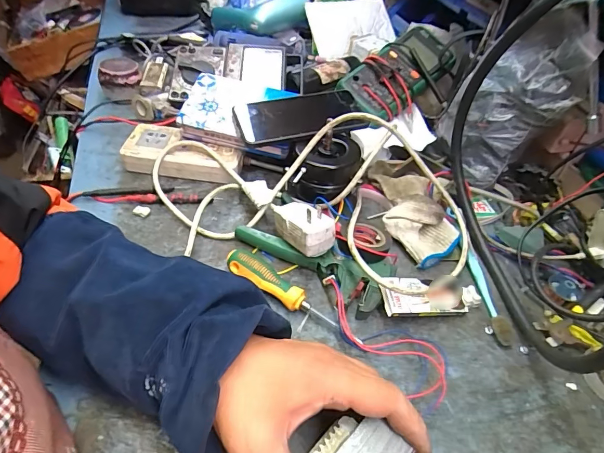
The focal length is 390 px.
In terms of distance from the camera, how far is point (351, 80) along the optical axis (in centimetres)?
58.1

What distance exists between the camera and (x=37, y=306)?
0.923 ft

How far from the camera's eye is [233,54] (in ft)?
1.917

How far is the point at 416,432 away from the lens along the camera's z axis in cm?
24.6

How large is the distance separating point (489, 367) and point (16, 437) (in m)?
0.355

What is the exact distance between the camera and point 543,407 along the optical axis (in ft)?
1.093

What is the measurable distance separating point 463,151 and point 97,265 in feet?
1.448

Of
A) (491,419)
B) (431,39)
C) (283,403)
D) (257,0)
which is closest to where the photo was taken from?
(283,403)

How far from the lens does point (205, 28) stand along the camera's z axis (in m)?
0.879

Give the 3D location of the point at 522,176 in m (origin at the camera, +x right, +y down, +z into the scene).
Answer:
(0.303, -0.069, 0.535)

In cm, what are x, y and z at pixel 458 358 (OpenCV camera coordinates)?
(14.4, 12.2, 36.0)

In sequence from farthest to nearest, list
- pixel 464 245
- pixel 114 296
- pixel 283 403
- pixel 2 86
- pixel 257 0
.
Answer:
pixel 2 86
pixel 257 0
pixel 464 245
pixel 114 296
pixel 283 403

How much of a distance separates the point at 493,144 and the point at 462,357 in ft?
0.878

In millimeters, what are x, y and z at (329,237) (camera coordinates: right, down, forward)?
(27, 11, 387)

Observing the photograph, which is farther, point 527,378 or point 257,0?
point 257,0

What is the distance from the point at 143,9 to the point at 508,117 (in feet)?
2.879

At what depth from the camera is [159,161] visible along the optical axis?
485 millimetres

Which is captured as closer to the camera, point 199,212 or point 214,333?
point 214,333

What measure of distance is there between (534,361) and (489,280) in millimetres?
95

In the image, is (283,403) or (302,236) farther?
(302,236)

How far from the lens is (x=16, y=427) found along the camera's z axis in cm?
20.7

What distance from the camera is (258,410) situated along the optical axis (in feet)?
0.761

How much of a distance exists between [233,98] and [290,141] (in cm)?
10.2
